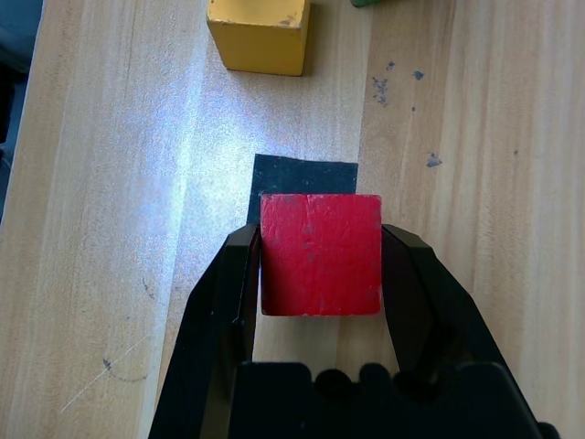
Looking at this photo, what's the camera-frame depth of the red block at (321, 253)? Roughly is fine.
Roughly 12 cm.

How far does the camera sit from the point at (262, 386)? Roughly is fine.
Roughly 6 cm.

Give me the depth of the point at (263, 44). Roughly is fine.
Roughly 16 cm.

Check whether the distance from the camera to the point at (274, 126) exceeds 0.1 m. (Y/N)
Y.

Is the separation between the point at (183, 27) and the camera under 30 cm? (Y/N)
Y.

